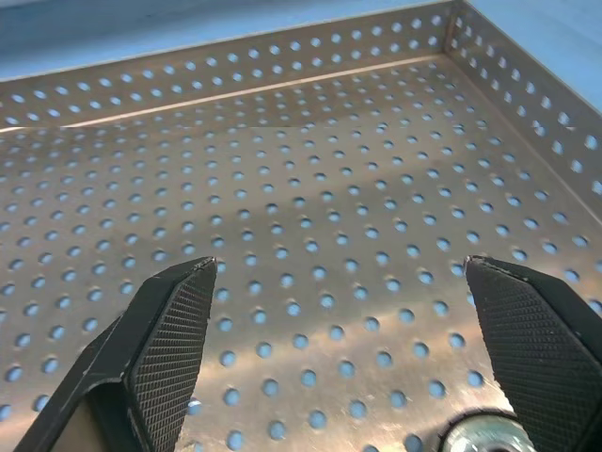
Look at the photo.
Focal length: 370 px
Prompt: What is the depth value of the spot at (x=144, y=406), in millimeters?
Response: ~61 millimeters

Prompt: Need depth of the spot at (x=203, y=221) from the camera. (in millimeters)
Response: ~233 millimeters

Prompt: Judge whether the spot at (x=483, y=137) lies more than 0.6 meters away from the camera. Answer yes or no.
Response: no

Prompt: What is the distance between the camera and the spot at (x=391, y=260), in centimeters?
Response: ~20.7 centimeters

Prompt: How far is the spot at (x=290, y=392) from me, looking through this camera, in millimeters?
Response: ~174 millimeters

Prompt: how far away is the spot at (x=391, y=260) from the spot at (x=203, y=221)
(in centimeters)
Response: ~11.5 centimeters

